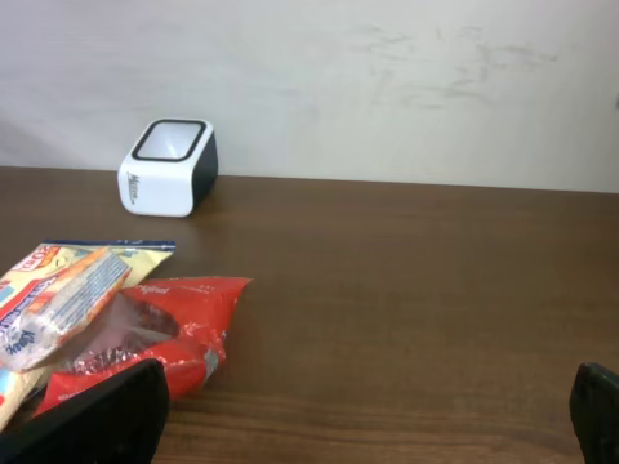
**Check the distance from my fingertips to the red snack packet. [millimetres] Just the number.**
253

